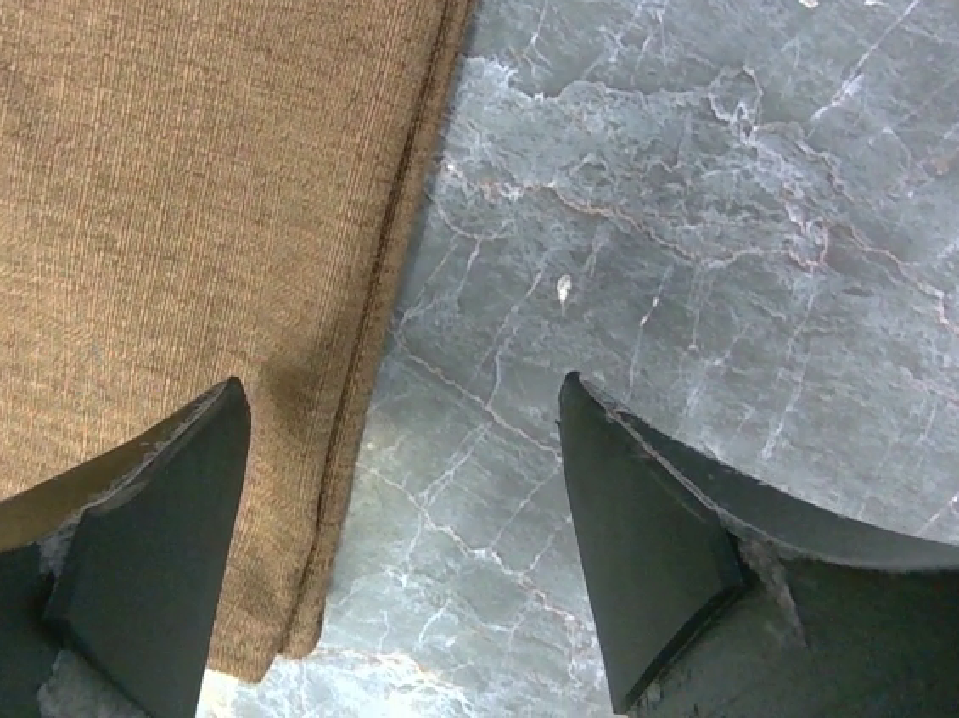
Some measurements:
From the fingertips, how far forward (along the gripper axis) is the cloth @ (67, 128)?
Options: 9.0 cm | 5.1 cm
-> 5.1 cm
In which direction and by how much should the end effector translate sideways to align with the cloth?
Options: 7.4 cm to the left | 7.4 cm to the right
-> 7.4 cm to the left
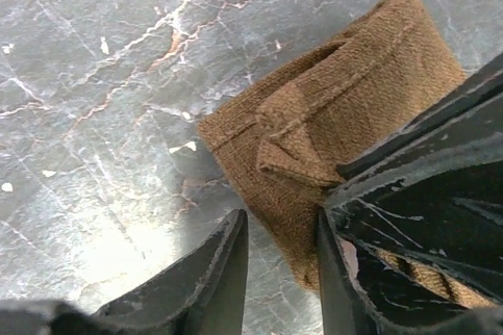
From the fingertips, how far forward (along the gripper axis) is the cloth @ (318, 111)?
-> 0.8 cm
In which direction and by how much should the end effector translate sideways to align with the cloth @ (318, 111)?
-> 1.0 cm to the right
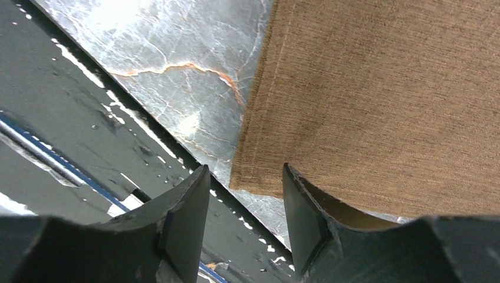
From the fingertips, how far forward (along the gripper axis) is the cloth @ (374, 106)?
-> 2.6 cm
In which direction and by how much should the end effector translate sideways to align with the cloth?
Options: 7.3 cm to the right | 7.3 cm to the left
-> 7.3 cm to the right
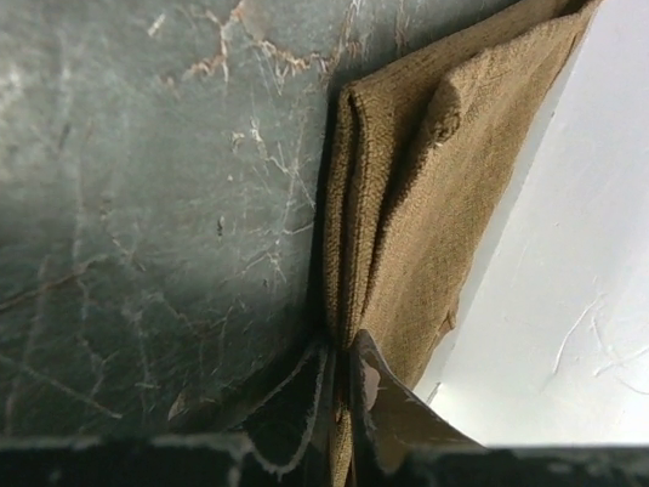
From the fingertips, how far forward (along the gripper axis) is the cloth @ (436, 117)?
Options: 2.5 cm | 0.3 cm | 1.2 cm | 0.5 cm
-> 2.5 cm
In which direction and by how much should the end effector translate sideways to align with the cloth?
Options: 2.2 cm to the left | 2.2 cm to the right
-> 2.2 cm to the right
